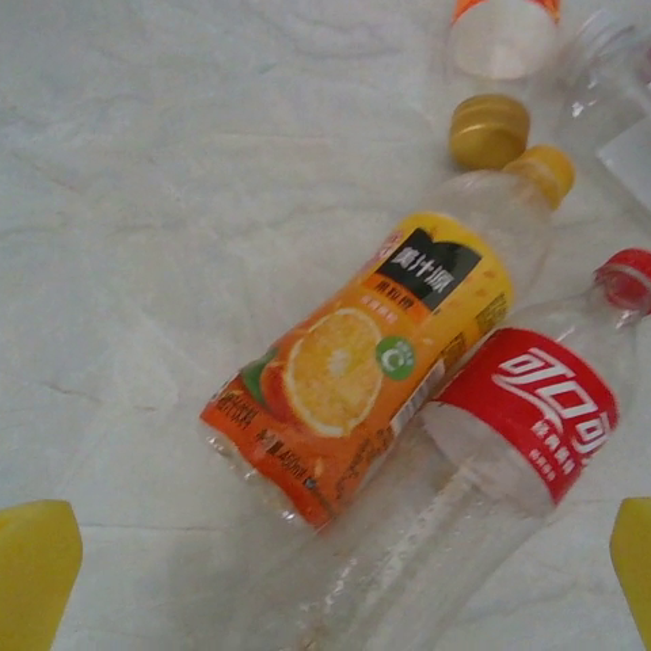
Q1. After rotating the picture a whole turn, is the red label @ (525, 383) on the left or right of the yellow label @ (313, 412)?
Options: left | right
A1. right

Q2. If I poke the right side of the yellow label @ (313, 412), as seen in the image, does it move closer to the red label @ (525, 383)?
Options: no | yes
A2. no

